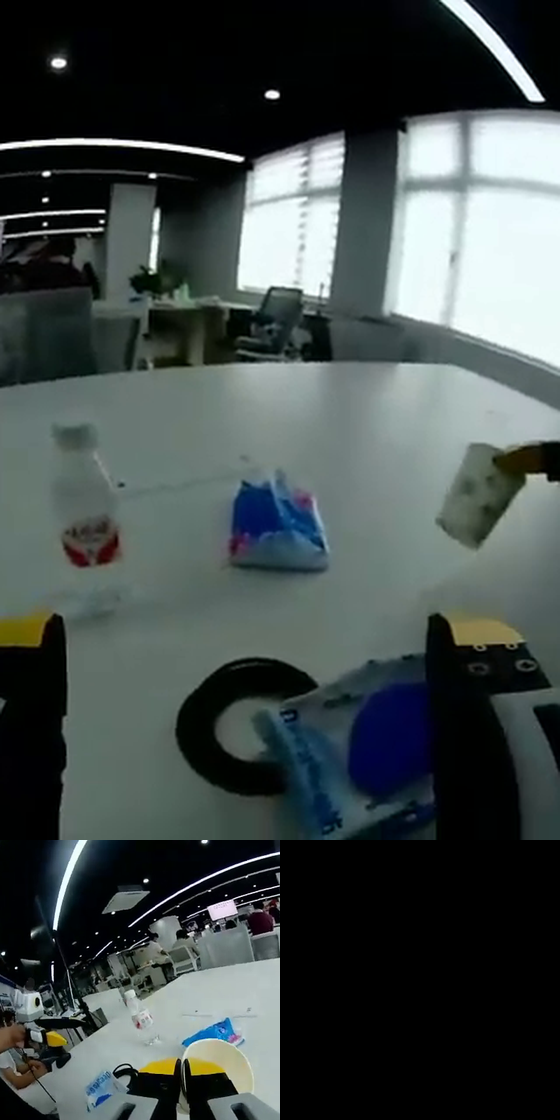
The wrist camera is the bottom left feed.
Between the bottle at (x=140, y=1018) and point (x=211, y=1079), the nearer to the camera turns out to be point (x=211, y=1079).
Measured point to point, point (x=190, y=1039) and the bottle at (x=140, y=1018) are 0.172 m apart.
Given point (x=202, y=994) and point (x=273, y=1013), the farther one from the lens is point (x=202, y=994).
Between point (x=202, y=994) and point (x=102, y=1100), the distance is 0.511 m.
The distance between the lens and point (x=224, y=905) is 2.444 m.
The distance from the camera to point (x=102, y=1100) comes out to 0.255 m.
Measured from the camera, point (x=190, y=1039) is 0.329 m away.
